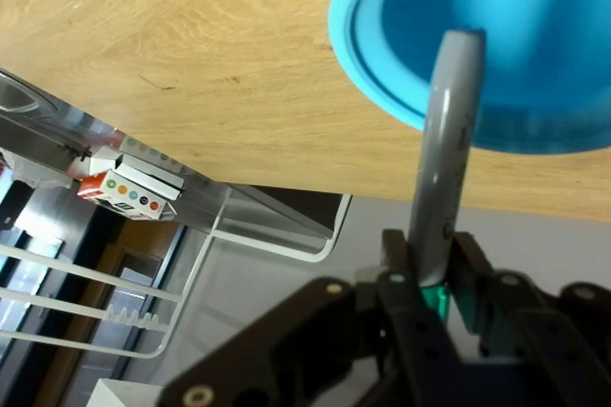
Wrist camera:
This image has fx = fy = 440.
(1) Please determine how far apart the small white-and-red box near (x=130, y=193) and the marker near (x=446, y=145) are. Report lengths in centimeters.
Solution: approx 113.7 centimeters
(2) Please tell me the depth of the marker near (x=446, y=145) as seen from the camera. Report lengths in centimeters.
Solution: Depth: 13.2 centimeters.
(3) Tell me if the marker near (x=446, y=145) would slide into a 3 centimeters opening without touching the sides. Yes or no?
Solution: Yes.
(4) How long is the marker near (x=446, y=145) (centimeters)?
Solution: Estimated 8.2 centimeters.
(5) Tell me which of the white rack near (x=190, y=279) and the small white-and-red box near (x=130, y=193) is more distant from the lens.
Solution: It would be the white rack.
